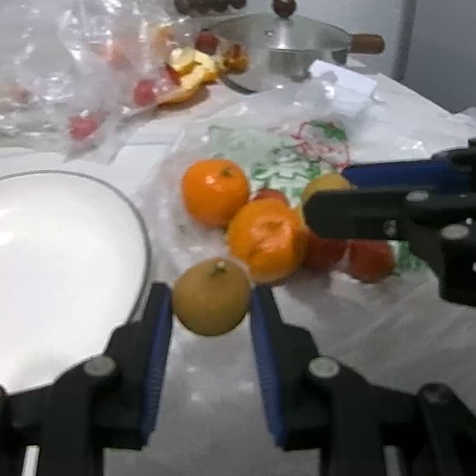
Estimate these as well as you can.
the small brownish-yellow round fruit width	2.9 cm
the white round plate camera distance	23.2 cm
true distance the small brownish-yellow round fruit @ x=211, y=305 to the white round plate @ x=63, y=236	15.3 cm
